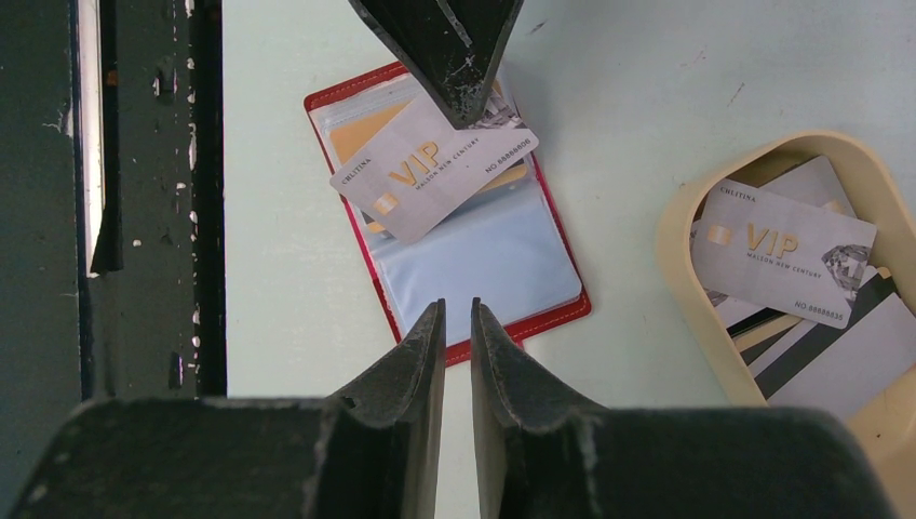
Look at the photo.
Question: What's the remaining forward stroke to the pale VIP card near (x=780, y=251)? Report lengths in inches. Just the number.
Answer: 2.5

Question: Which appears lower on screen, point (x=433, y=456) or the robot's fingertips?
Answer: point (x=433, y=456)

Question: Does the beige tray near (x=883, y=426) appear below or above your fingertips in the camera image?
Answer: below

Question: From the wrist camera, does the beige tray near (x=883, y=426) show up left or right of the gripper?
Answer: right

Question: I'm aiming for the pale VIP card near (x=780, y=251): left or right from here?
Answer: right

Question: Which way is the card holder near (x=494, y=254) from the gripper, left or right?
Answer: right

